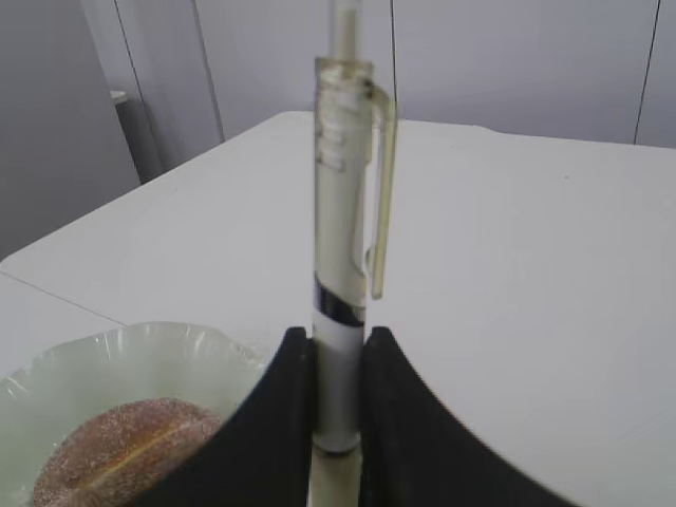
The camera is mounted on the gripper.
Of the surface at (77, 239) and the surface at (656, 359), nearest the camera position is the surface at (656, 359).
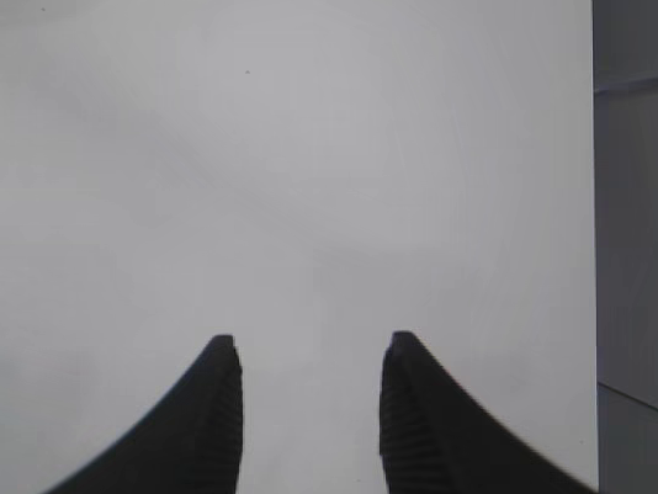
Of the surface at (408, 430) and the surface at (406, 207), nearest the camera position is the surface at (408, 430).
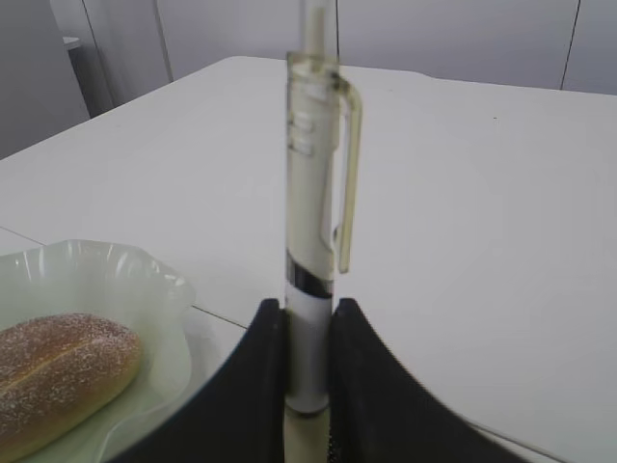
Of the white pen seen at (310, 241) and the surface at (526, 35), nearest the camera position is the white pen seen at (310, 241).
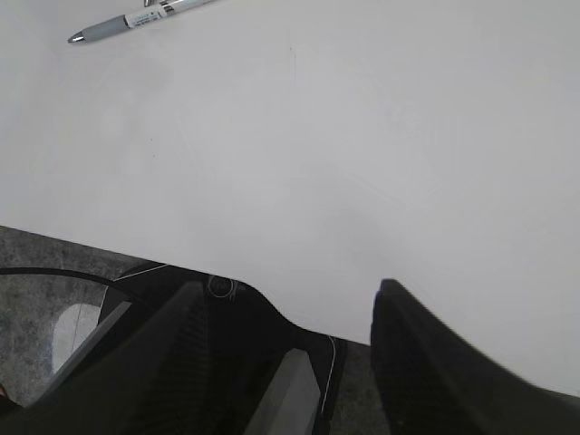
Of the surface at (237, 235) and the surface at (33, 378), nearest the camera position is the surface at (237, 235).
